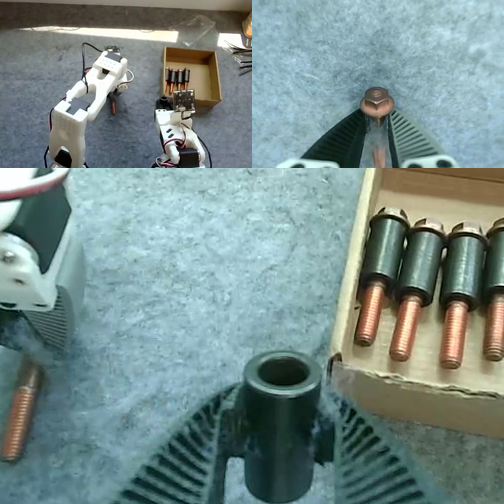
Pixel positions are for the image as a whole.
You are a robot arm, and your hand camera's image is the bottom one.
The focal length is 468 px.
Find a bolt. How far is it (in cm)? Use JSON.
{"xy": [18, 407], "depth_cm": 19.9}
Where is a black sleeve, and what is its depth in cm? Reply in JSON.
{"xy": [281, 423], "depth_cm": 11.2}
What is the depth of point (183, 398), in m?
0.208
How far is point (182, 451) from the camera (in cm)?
9.8
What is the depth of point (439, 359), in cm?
20.9
